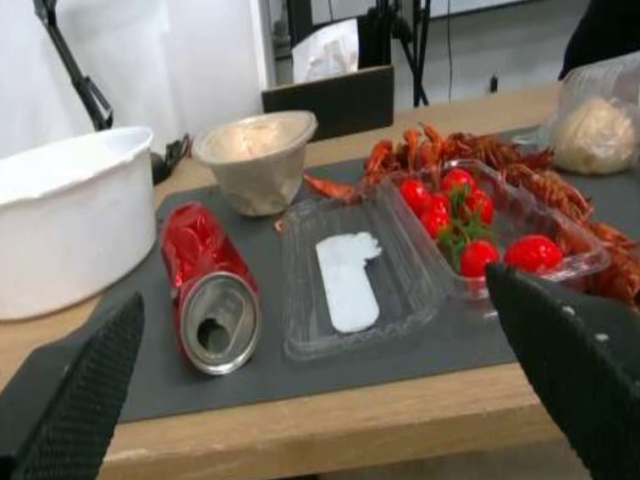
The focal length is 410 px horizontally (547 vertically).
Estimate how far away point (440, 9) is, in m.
2.349
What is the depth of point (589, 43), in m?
1.697
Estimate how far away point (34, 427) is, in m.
0.072
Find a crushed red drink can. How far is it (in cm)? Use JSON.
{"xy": [217, 306], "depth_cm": 26.9}
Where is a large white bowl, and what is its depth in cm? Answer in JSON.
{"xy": [47, 223], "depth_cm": 35.3}
